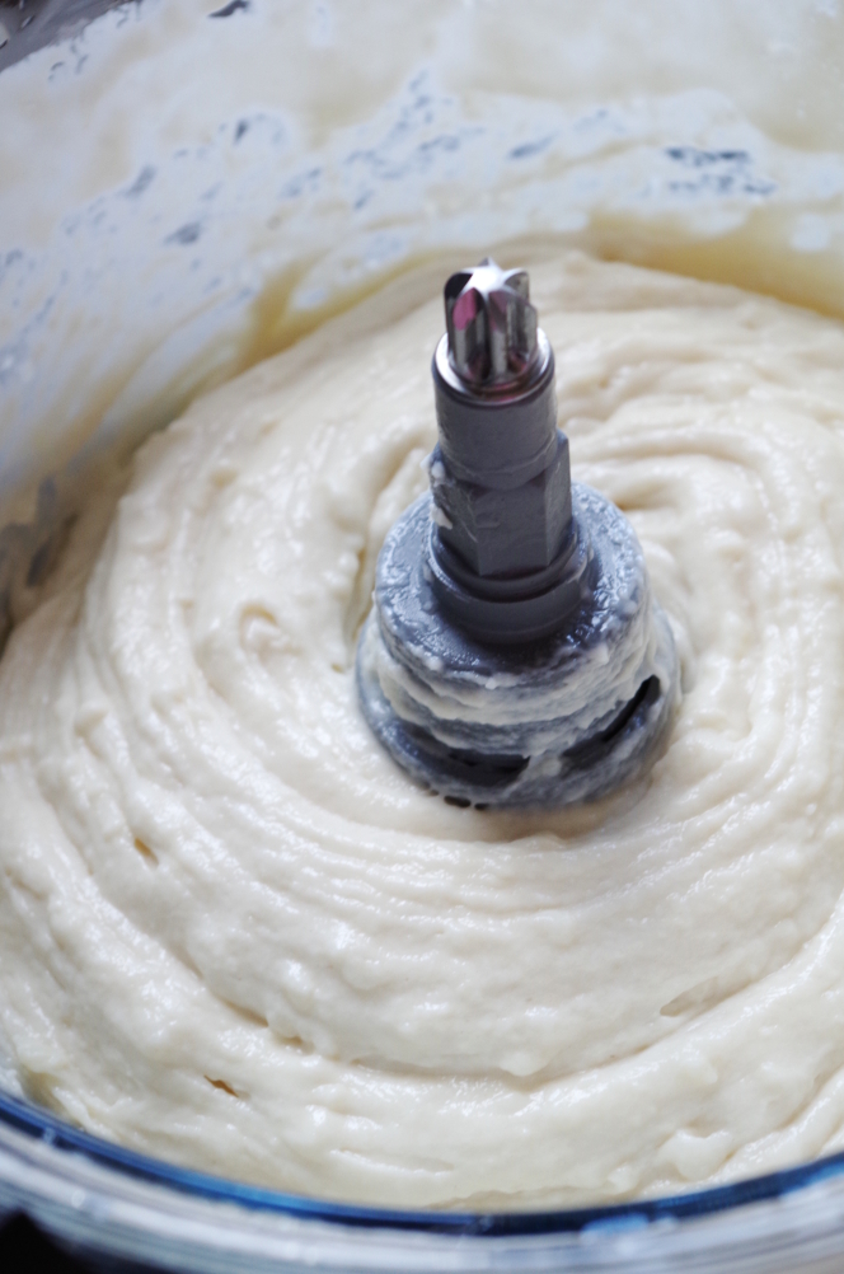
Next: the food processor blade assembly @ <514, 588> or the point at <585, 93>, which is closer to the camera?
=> The food processor blade assembly @ <514, 588>
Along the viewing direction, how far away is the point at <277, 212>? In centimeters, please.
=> Around 42.3 centimeters
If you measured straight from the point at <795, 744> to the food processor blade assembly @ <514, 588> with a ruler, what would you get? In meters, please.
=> Around 0.068 meters
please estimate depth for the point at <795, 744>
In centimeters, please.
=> Around 35.0 centimeters
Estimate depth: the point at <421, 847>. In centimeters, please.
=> Around 34.6 centimeters
